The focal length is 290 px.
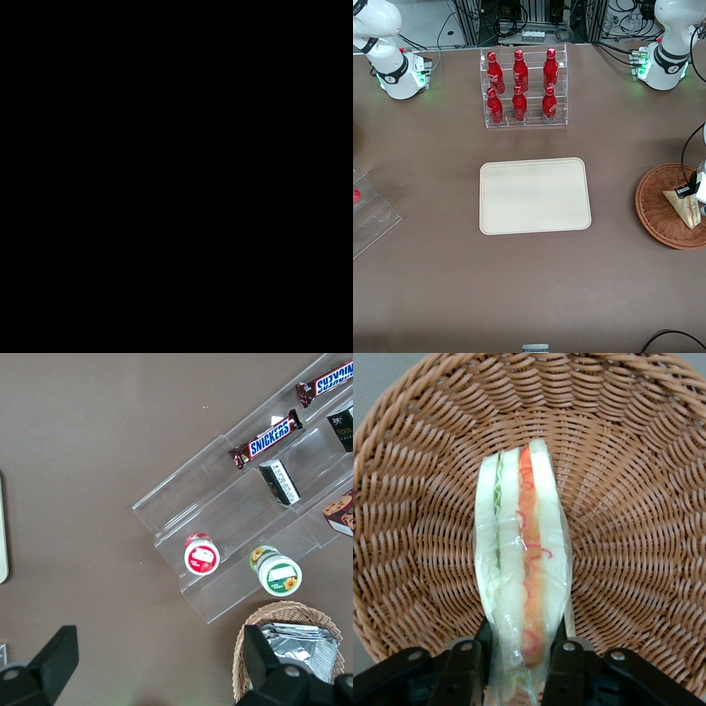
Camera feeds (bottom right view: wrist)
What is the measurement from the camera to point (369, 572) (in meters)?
0.216

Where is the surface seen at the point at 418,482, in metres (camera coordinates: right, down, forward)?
(-0.085, -0.037, 0.227)

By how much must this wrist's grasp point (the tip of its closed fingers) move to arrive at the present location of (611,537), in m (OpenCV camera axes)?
(0.066, -0.048, 0.056)

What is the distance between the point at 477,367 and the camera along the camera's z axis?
0.567 ft

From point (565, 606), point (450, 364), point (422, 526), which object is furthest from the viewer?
point (422, 526)

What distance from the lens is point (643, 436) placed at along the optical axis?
203 millimetres

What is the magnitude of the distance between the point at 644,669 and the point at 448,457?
19.3 cm

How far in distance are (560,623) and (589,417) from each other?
0.492ft

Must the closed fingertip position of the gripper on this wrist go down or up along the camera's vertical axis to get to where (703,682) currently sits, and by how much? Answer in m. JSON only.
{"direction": "down", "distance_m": 0.054}

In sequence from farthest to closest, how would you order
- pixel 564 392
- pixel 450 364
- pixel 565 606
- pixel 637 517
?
pixel 637 517
pixel 564 392
pixel 450 364
pixel 565 606

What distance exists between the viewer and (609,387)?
0.179 m

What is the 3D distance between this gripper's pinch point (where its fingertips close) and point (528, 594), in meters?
0.032

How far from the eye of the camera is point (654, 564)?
0.219 metres

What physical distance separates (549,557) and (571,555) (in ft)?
0.066

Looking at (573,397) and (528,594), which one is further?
(573,397)

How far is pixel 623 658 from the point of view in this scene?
0.341ft

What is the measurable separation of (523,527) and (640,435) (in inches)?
4.65

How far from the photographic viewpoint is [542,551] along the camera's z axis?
5.85 inches

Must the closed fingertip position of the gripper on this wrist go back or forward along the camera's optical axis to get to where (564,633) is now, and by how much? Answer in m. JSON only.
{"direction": "back", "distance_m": 0.033}

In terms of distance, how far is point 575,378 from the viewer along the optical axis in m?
0.181

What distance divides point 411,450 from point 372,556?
0.082 m

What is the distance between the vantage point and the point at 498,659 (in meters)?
0.132

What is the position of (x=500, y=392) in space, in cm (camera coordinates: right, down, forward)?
(-1.9, -9.2, 19.3)

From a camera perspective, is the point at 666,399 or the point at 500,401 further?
the point at 500,401

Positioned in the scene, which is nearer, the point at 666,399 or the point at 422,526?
the point at 666,399

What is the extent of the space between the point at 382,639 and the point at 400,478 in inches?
4.74

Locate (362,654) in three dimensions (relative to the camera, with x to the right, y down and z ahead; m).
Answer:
(-0.159, 0.119, 0.279)
